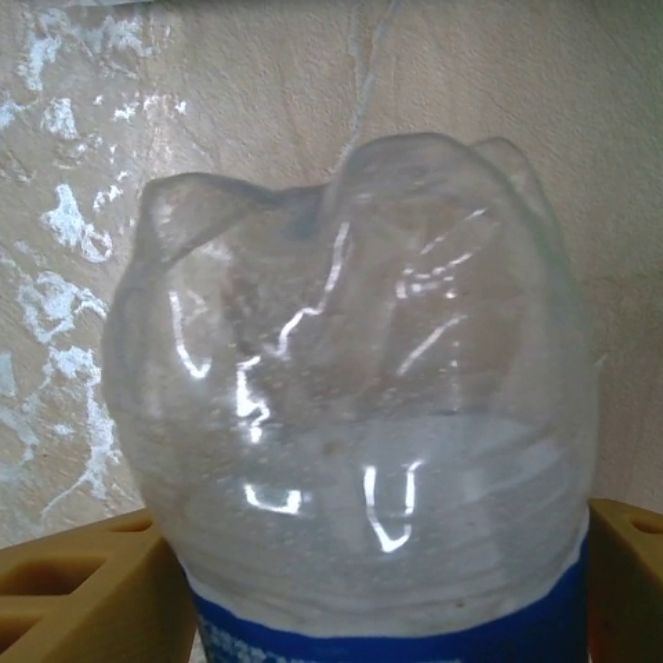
<question>If the labelled bottle near (413, 521) were pushed straight toward the blue label near (549, 631), which way would it move from the camera's view, right or left?</question>
<answer>right</answer>
<question>Which word wrongly describes where the blue label near (549, 631) is relative to the labelled bottle near (413, 521), left or right?</question>
<answer>left</answer>
<question>After turning the picture upside down, would the labelled bottle near (413, 521) end up nearer the bottom edge than the blue label near (549, 631)?</question>
<answer>yes</answer>
